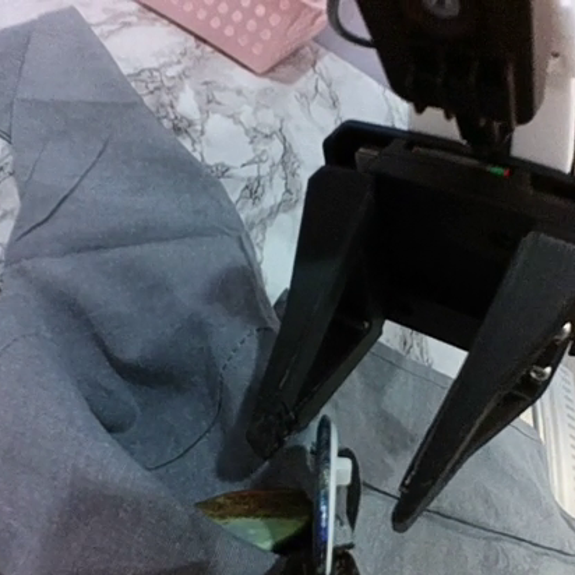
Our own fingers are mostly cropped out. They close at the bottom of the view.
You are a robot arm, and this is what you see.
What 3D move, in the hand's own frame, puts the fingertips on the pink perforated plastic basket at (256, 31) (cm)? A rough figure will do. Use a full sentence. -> I'd say 5 centimetres to the left, 17 centimetres up and 35 centimetres forward.
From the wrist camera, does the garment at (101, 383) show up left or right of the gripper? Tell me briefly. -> Confirmed: left.
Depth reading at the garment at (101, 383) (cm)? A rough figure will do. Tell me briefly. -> Close to 17 centimetres.
